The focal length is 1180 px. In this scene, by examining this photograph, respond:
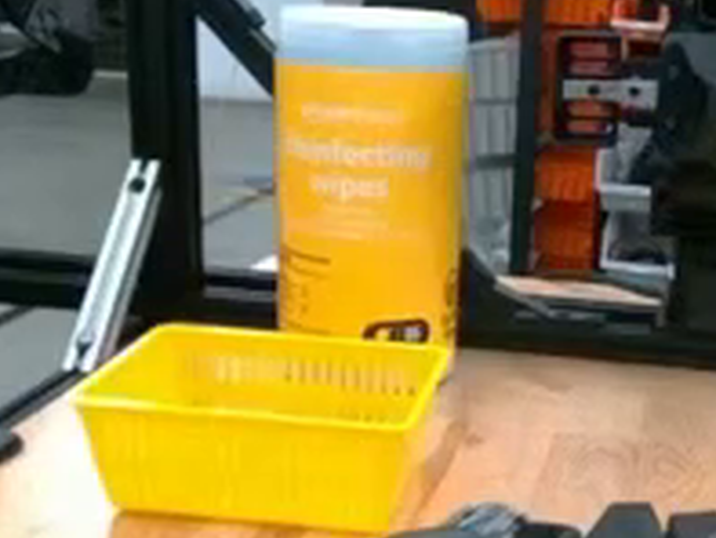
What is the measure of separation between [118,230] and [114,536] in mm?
289

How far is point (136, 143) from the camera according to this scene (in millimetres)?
793

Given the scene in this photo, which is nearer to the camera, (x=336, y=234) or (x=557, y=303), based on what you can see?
(x=336, y=234)

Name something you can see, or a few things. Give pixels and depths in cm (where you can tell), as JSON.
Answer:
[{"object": "yellow basket", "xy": [263, 416]}, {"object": "disinfecting wipes canister", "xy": [368, 179], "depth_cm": 65.0}]

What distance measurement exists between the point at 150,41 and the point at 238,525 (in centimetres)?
36.1

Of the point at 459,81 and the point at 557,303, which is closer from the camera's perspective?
the point at 459,81

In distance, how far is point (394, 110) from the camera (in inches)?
25.24

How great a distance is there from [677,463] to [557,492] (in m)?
0.08

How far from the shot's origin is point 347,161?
650mm

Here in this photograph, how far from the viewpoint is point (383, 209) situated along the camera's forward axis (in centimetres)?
65.5

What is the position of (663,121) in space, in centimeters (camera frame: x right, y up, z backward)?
(14.7, 7.1, -55.6)

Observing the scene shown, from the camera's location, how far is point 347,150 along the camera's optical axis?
64.8 centimetres

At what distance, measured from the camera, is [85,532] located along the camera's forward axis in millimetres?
521

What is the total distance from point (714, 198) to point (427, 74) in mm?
198

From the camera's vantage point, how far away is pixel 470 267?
76.2cm

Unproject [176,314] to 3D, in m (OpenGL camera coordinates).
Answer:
(-0.117, -0.031, -0.813)

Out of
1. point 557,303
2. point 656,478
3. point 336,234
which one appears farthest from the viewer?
point 557,303

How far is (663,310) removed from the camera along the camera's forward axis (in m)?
0.77
